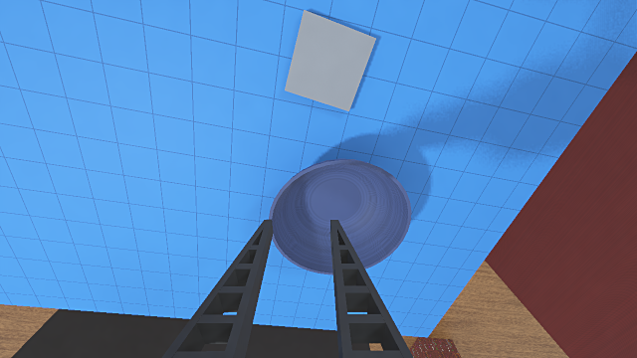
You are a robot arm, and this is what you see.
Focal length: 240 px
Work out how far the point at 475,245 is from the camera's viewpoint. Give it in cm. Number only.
30.4
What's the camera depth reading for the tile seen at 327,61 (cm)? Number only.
19.1
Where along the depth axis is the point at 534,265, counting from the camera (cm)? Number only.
51.8
